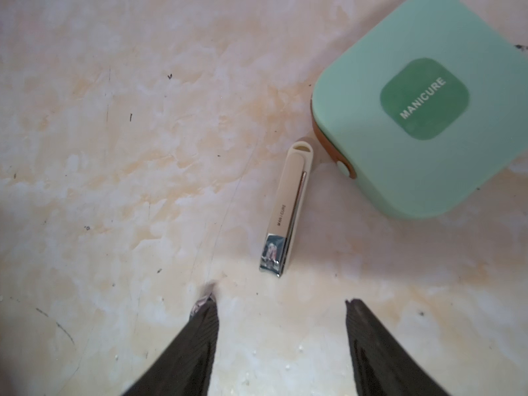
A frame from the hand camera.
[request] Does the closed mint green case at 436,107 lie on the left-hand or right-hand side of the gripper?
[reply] I'm going with right.
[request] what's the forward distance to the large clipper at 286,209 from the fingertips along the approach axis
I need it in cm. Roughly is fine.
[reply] About 7 cm.
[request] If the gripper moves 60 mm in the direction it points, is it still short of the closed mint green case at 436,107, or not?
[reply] yes
